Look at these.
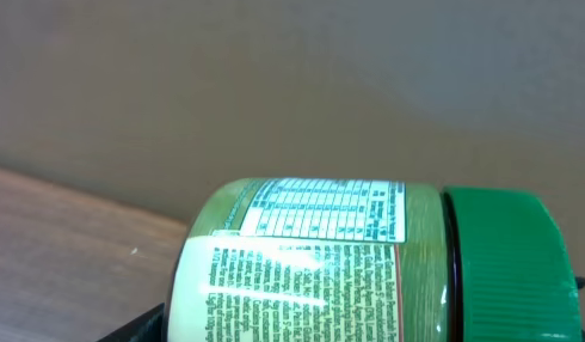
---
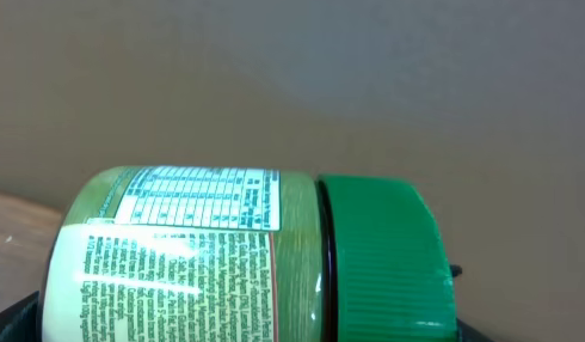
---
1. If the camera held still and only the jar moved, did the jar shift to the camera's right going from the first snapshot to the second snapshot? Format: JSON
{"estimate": "no"}
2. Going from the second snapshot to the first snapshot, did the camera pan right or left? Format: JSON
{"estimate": "left"}
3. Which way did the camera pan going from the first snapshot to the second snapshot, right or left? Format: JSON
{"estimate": "right"}
